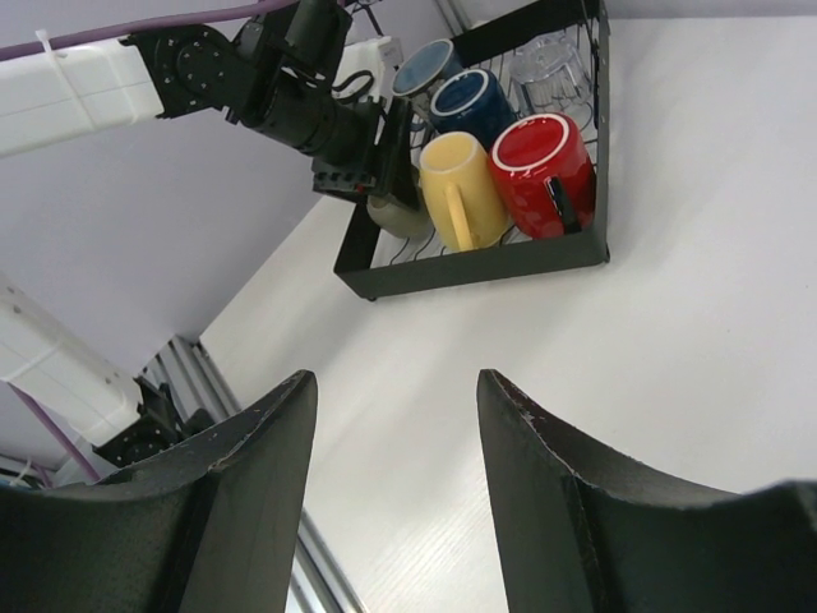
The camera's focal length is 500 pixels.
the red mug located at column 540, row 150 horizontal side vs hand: right
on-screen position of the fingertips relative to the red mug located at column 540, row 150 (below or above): below
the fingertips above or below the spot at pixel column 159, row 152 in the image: below
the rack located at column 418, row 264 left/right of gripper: right
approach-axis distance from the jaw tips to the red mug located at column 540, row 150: 30.4 centimetres
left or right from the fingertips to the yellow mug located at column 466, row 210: right
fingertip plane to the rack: 28.0 centimetres
